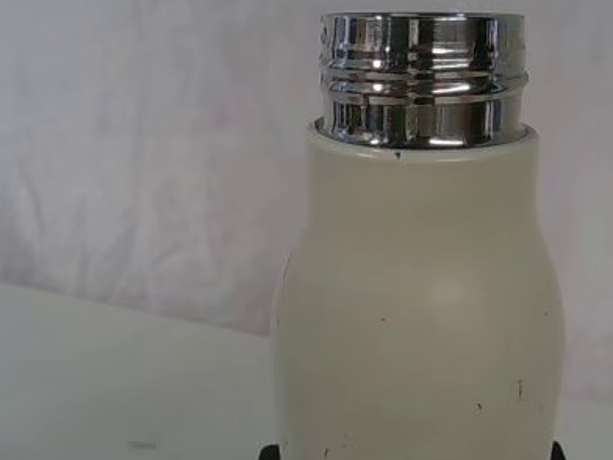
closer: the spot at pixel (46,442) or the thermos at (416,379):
thermos at (416,379)
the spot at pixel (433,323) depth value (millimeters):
109
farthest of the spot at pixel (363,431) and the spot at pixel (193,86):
spot at pixel (193,86)
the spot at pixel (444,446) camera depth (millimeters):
115
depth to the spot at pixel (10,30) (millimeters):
628
